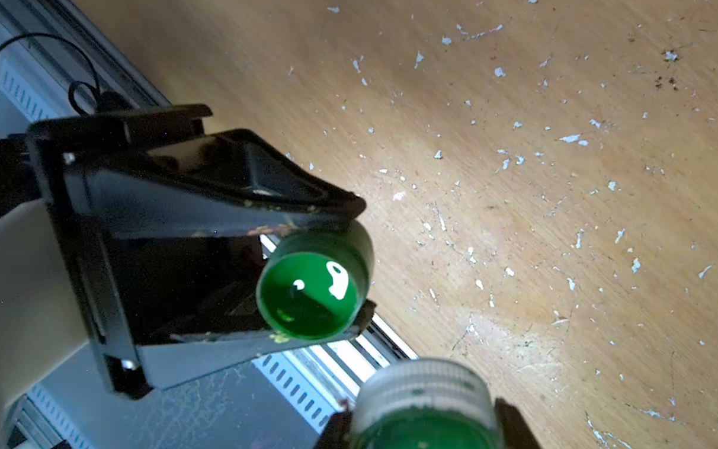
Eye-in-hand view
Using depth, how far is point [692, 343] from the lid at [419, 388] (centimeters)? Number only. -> 31.6
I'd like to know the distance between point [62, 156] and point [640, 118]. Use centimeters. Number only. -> 32.3
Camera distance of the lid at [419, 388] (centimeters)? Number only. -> 7.9
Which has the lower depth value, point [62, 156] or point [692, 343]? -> point [62, 156]
